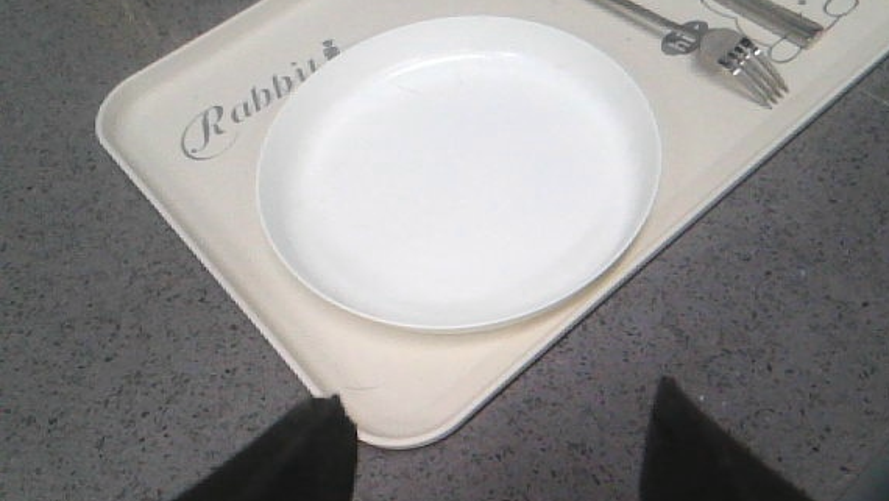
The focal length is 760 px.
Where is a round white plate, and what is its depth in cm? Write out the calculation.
Pixel: (460, 170)
Opposite edges: (258, 174), (658, 174)
Size in the image = 658 - 258 = 400 px
Real size ≈ 18.2 cm
Distance from the camera = focal length × real size / size in the image = 760 × 18.2 / 400 = 34.6 cm
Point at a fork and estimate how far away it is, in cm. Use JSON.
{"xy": [727, 53], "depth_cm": 37.9}
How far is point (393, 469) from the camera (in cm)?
29.3
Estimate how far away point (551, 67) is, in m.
0.388
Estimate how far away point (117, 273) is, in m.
0.354
